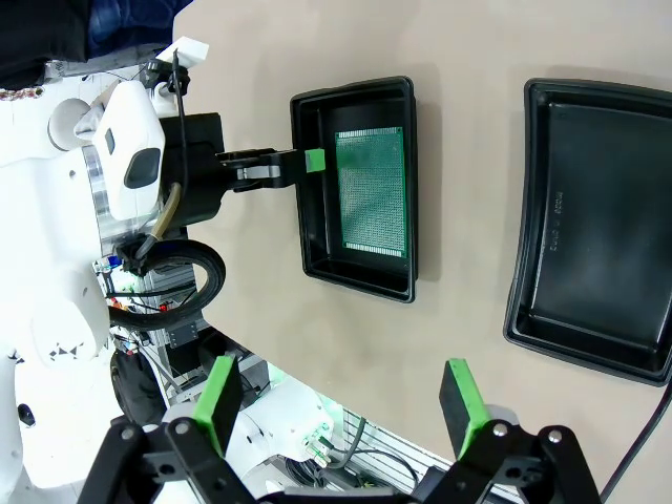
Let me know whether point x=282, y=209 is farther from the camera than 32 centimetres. yes
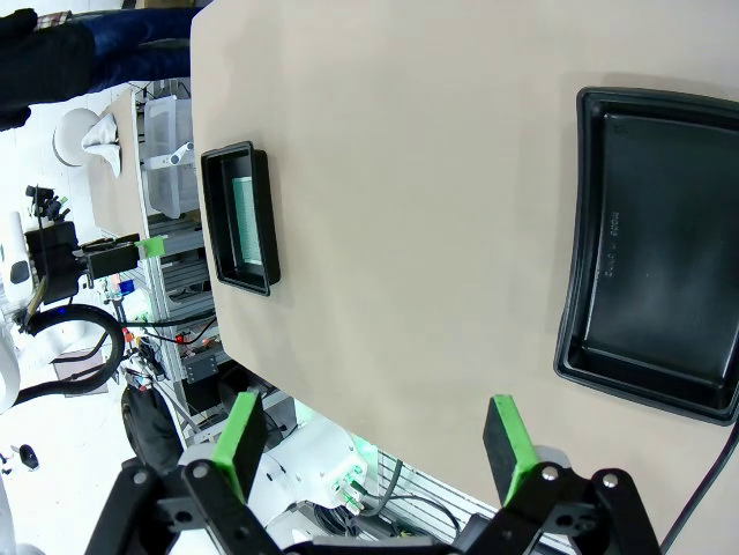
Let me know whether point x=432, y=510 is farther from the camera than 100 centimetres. no
